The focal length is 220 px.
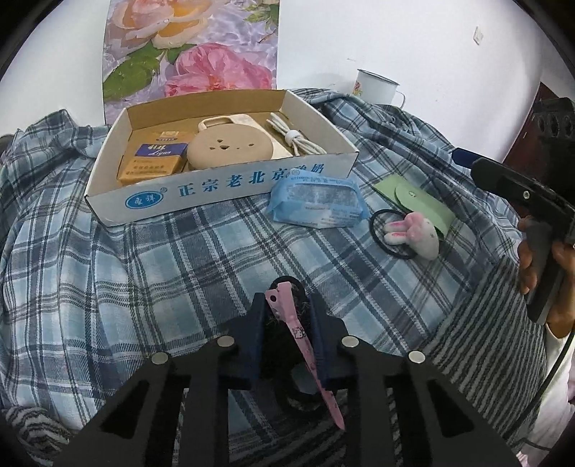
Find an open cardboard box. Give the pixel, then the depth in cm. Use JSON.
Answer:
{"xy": [230, 189], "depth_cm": 16.9}

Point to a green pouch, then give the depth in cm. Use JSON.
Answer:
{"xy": [428, 207], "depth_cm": 20.8}

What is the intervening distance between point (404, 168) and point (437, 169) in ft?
0.378

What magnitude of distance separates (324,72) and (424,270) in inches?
20.46

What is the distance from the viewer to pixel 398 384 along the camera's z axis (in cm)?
6.1

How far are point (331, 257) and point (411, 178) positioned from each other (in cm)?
18.6

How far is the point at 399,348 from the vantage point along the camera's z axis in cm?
12.2

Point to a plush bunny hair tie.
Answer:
[413, 234]

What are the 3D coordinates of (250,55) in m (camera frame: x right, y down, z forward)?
(-0.061, -0.307, 0.262)

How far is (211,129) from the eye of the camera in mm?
194

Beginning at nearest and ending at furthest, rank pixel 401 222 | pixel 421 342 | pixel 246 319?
pixel 246 319
pixel 421 342
pixel 401 222

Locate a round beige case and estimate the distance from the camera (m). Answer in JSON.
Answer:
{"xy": [228, 147], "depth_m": 0.181}

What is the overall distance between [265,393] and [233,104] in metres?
0.331

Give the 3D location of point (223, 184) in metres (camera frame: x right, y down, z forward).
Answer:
(-0.049, -0.044, 0.162)

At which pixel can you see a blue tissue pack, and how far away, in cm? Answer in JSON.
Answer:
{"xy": [318, 201], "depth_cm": 16.2}

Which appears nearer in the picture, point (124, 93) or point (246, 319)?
point (246, 319)

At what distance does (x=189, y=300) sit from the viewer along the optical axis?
125 millimetres

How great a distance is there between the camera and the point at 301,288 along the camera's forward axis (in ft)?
0.402

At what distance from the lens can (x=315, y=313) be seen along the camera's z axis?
0.328 ft

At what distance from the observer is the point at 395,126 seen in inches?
15.98

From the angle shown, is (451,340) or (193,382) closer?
(193,382)

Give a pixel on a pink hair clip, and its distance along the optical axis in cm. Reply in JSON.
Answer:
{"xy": [306, 348], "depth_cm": 10.0}

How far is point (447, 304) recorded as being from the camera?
0.148 metres
